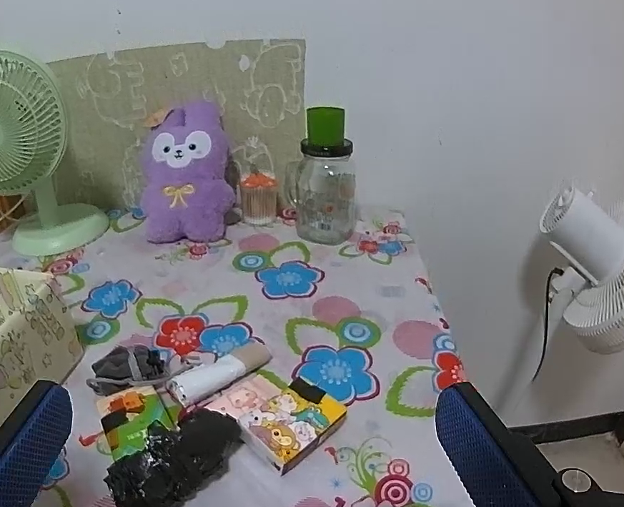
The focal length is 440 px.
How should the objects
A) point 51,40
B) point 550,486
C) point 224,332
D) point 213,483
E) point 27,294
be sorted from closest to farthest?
point 550,486 < point 213,483 < point 27,294 < point 224,332 < point 51,40

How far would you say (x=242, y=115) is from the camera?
2.242ft

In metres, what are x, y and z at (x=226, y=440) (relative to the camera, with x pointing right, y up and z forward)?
(-0.059, -0.134, 0.292)

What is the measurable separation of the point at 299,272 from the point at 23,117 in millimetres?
416

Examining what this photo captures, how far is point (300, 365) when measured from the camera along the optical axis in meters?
0.41

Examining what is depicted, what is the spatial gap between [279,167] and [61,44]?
1.455 feet

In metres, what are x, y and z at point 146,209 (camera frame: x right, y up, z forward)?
(-0.242, 0.066, 0.616)

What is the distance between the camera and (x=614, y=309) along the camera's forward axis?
556 millimetres

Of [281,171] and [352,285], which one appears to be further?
[281,171]

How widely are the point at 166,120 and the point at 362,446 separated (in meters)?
0.55

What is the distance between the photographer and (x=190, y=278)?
542mm

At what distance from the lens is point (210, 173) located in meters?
0.62

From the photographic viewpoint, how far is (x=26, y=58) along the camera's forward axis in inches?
17.11

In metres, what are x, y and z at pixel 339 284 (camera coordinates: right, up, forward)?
(0.034, -0.037, 0.535)

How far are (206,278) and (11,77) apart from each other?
37.3cm

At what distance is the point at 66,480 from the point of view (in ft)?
0.87

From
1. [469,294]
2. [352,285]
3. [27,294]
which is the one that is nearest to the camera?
[27,294]

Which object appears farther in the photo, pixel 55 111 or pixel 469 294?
pixel 469 294

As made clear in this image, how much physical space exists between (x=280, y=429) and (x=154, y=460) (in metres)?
0.09

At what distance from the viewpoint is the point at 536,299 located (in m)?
0.85

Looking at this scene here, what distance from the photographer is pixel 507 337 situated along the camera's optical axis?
0.90m

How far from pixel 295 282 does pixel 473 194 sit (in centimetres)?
40.3

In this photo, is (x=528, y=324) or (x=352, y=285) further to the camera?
(x=528, y=324)
